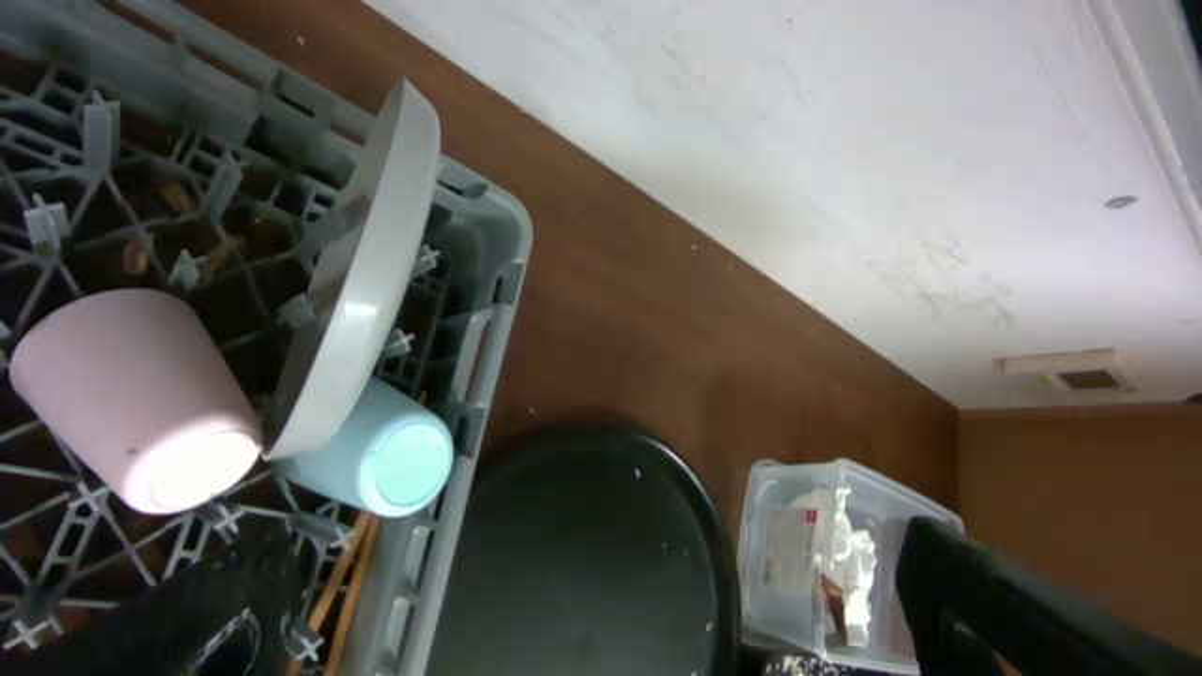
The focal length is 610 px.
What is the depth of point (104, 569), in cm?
30.5
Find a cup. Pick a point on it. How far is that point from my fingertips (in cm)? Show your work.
Where the fingertips would meet: pixel (596, 555), depth ≈ 9.5 cm
Cup: pixel (119, 372), depth ≈ 25.2 cm
Forward = object depth − fingertip depth = 25.2 − 9.5 = 15.7 cm
Right of the fingertips ≈ -20.0 cm
Down from the fingertips ≈ -2.0 cm
Total distance = √(forward² + right² + down²) = √(15.7² + (-20.0)² + (-2.0)²) = 25.5 cm
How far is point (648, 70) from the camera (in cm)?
46.8
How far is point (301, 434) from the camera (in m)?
0.233
